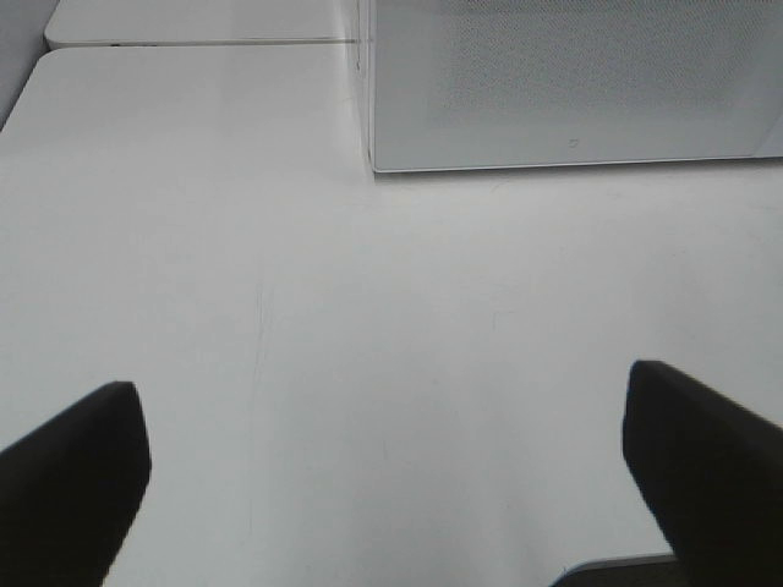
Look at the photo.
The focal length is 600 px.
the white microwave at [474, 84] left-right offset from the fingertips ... Right 3 inches
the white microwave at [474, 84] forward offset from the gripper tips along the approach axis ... 15 inches
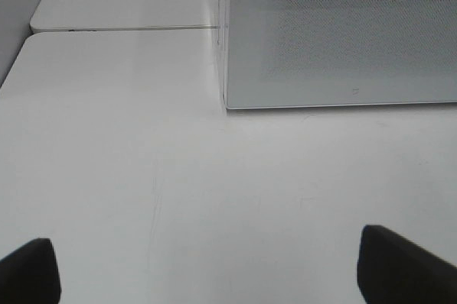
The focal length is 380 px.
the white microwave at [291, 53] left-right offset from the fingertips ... Right 4 inches
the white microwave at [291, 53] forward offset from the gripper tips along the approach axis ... 14 inches
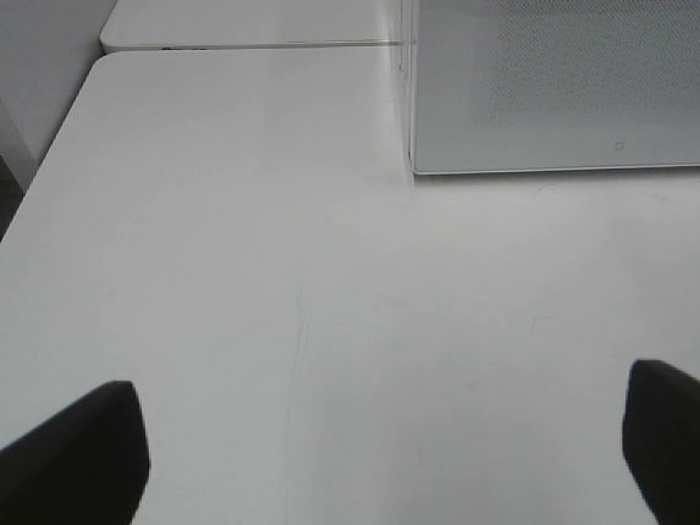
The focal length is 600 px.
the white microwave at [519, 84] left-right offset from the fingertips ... Right 4 inches
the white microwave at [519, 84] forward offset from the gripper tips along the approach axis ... 14 inches
